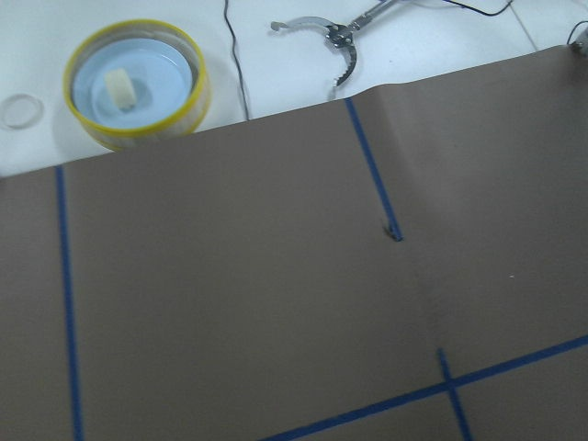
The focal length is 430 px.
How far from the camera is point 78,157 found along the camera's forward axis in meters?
0.684

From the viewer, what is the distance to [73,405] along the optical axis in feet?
1.540

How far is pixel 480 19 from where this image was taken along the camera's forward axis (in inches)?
31.64

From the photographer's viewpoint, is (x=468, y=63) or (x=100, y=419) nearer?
(x=100, y=419)

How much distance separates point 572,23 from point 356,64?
16.93 inches

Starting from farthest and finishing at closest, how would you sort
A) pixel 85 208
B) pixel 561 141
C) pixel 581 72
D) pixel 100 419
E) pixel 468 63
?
pixel 468 63 → pixel 581 72 → pixel 561 141 → pixel 85 208 → pixel 100 419

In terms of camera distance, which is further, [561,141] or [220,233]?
[561,141]

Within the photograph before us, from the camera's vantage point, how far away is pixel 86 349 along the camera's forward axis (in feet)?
1.607

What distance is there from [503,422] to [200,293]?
1.228 ft

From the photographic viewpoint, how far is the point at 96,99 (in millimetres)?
658

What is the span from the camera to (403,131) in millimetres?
595

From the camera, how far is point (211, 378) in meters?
0.481

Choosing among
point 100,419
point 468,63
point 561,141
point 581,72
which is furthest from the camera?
point 468,63

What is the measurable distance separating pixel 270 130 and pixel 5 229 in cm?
36.3

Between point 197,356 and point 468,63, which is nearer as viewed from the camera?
point 197,356

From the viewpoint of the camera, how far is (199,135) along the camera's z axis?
58.8 cm

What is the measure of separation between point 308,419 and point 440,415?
147mm

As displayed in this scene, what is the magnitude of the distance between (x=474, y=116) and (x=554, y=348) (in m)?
0.322

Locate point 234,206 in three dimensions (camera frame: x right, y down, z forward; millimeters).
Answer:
(-77, -21, 554)

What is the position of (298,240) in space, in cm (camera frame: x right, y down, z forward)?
(0.5, 2.3, 53.9)

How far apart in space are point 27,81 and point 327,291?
63.5 cm

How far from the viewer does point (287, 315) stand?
1.665ft

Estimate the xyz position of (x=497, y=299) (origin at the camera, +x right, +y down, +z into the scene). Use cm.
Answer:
(24.8, 9.4, 51.9)
